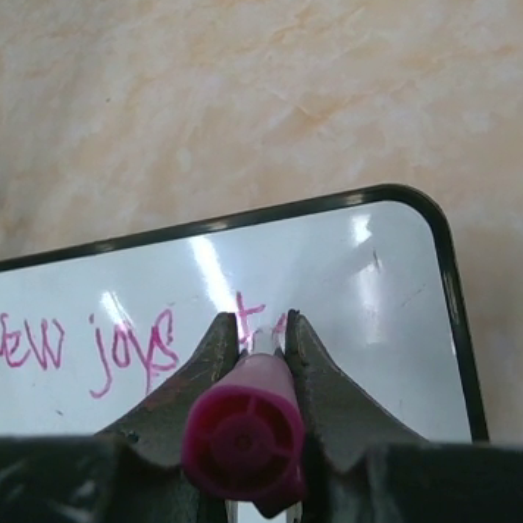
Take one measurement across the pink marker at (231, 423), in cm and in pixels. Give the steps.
True span ≈ 1.5 cm
Edges: (187, 425), (303, 422)
Span in the image = √((303 - 187)² + (425 - 422)²) = 116 px
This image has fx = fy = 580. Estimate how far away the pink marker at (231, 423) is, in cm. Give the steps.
Distance = focal length · true span / span in the image = 580 · 1.5 / 116 = 7.5 cm
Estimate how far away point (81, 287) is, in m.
0.266
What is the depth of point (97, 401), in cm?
27.9
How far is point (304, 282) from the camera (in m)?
0.216
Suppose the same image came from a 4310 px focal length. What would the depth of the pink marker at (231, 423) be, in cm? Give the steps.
Distance = focal length · true span / span in the image = 4310 · 1.5 / 116 = 55.7 cm
